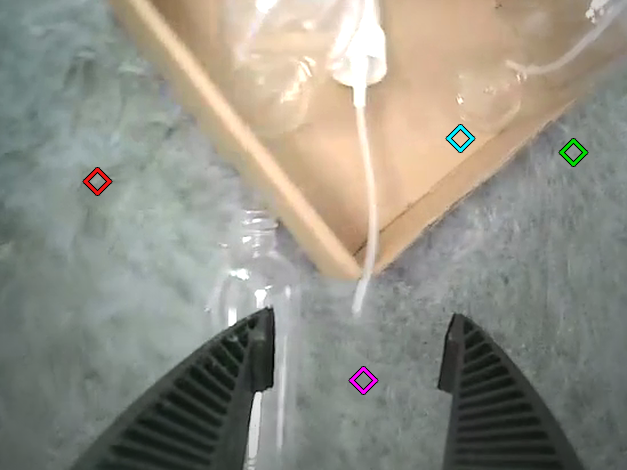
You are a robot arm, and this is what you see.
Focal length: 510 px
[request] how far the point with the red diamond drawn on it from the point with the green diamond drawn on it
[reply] roughly 22.8 cm
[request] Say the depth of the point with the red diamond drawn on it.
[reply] roughly 22.3 cm
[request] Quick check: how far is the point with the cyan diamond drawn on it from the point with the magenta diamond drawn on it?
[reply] roughly 12.4 cm
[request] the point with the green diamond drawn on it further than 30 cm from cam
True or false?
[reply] false
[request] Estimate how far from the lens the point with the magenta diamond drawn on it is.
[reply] roughly 23.4 cm
